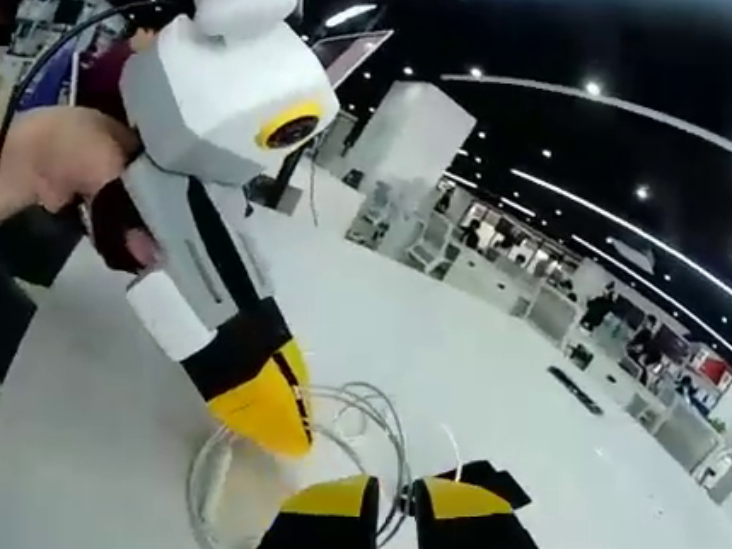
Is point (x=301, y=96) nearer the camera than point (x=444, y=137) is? Yes
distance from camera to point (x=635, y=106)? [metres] 2.13 m from the camera.
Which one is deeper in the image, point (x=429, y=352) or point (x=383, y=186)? Point (x=383, y=186) is further.
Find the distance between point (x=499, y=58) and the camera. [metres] Maybe 3.12 m.
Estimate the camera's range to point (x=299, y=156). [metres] Estimated at 0.84 m.
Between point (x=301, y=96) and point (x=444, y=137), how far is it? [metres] Somewhere around 4.87 m.
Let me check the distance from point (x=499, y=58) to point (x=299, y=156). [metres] About 3.38 m apart.
